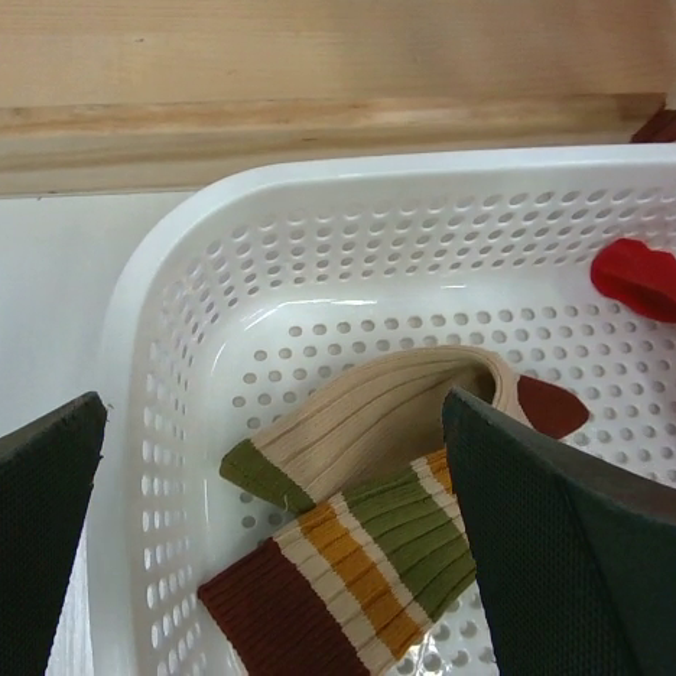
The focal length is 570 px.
Operator: Numbering the items starting from the image's right edge, which gets number 1, the striped sock @ x=348, y=585 or the red sock @ x=634, y=275?
Robot: The red sock.
Operator: A sideways reach starts at the striped sock @ x=348, y=585 and ends at the red sock @ x=634, y=275. Which image direction is that, left or right?
Robot: Right.
